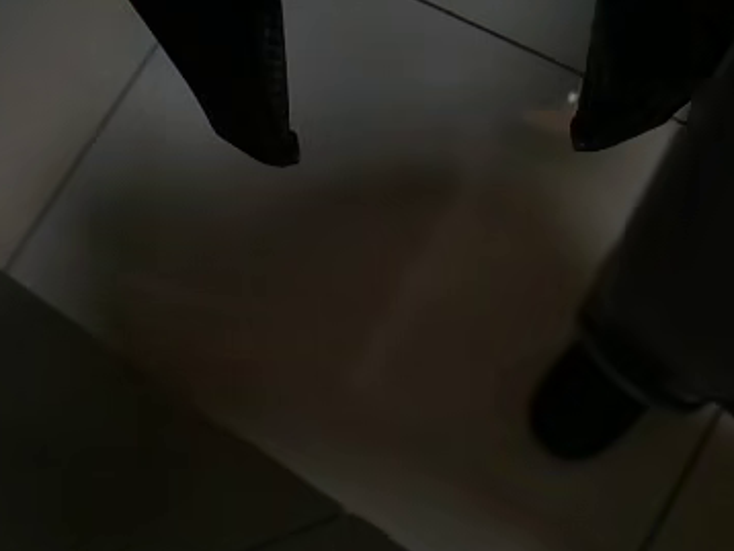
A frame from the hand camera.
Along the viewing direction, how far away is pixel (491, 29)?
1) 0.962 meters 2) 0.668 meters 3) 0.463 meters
2)
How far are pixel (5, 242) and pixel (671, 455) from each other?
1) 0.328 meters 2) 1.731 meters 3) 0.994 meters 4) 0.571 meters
4)
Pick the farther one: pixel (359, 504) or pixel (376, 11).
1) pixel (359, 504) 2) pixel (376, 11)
2)
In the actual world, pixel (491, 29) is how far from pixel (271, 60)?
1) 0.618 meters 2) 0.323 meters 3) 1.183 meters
1)
